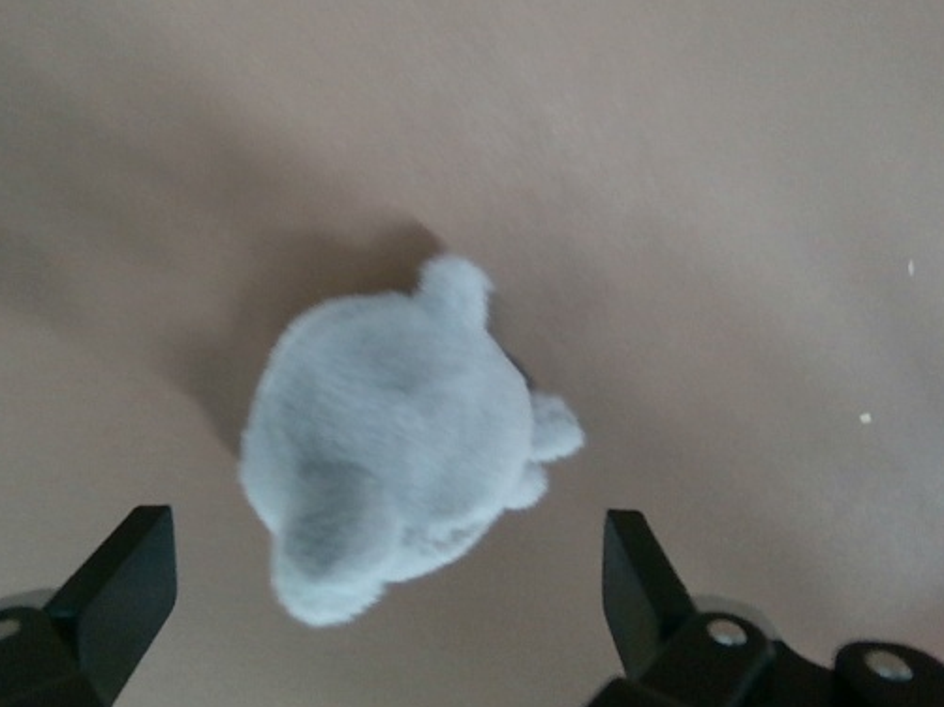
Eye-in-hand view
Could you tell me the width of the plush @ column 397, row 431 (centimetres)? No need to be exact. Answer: 9
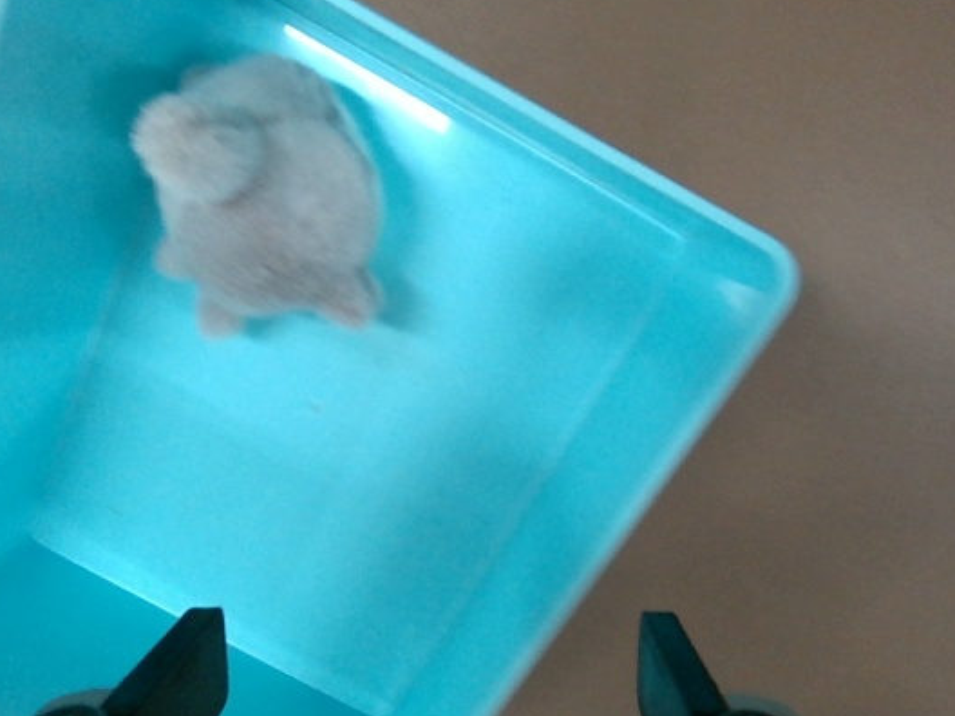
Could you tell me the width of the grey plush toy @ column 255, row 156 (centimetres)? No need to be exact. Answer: 8
